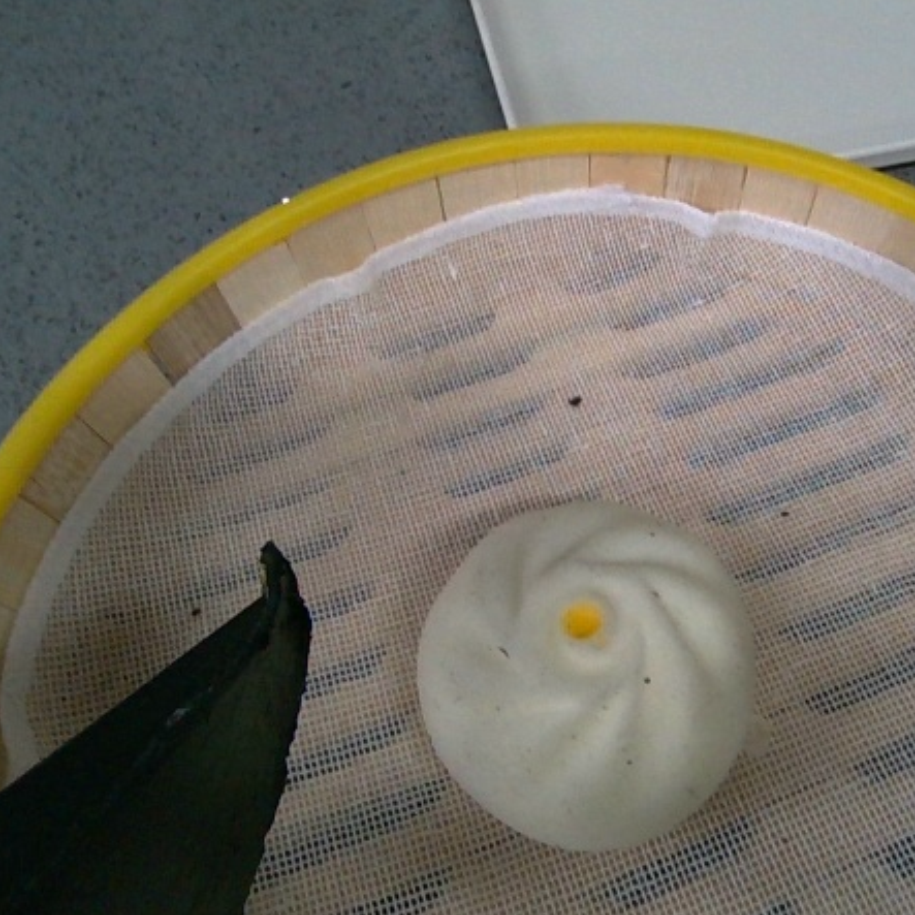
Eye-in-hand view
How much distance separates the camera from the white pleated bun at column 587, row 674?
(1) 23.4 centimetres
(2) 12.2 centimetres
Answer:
2
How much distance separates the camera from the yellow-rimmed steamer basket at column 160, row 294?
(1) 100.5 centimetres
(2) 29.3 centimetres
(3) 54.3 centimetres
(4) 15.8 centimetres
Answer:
4
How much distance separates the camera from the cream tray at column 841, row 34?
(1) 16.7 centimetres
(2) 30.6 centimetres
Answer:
2
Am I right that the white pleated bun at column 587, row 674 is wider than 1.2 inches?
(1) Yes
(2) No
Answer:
1
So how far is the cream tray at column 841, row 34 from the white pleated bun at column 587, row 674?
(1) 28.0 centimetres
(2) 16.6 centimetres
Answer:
1
